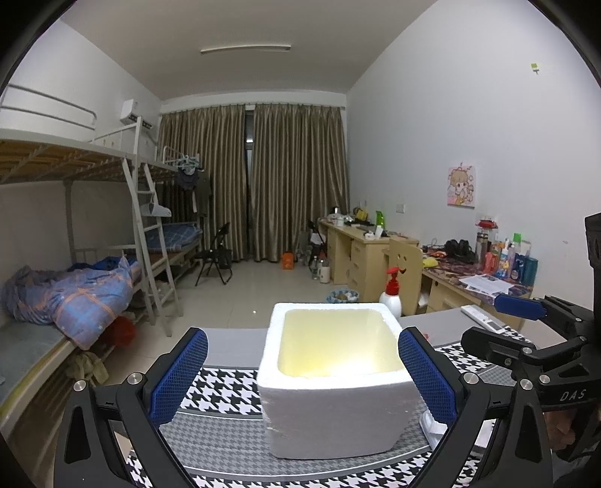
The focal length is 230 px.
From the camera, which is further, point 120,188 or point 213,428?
point 120,188

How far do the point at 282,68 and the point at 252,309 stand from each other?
134.55 inches

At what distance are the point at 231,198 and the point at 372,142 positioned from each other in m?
2.36

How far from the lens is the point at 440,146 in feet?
4.93

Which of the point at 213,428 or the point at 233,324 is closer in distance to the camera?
the point at 213,428

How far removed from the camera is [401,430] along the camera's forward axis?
217 millimetres

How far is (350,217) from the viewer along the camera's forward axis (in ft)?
10.12

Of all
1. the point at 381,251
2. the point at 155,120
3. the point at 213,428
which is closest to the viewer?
the point at 213,428

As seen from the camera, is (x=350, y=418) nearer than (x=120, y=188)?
Yes

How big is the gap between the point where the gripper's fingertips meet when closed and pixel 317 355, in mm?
260

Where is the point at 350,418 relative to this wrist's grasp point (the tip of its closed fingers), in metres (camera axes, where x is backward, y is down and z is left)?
(-0.069, 0.131, -0.051)

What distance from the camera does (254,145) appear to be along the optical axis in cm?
344.2

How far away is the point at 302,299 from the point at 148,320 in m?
1.66

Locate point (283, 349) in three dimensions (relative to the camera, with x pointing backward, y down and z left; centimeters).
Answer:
(-27.7, 11.1, 2.4)

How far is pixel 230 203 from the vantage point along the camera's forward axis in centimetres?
364.1

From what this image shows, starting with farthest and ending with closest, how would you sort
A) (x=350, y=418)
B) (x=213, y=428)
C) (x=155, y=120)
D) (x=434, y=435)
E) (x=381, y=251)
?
(x=155, y=120) > (x=381, y=251) > (x=213, y=428) > (x=434, y=435) > (x=350, y=418)

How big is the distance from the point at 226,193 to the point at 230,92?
1.89 meters

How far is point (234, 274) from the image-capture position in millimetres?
3243

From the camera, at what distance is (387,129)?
90.69 inches

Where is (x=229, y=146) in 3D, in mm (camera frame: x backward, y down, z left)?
(-3389, -1916, 1217)

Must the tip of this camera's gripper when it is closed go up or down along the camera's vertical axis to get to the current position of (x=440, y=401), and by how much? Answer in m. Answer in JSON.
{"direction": "down", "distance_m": 0.017}

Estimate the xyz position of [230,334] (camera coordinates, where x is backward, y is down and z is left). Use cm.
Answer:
(-53.7, 18.1, 17.7)

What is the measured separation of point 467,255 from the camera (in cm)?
123.9

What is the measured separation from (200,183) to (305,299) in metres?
2.32

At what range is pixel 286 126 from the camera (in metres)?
3.43

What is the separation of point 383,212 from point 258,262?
86.40 inches

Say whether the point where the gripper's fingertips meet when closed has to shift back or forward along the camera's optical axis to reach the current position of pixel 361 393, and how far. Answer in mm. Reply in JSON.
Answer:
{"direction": "forward", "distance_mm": 57}
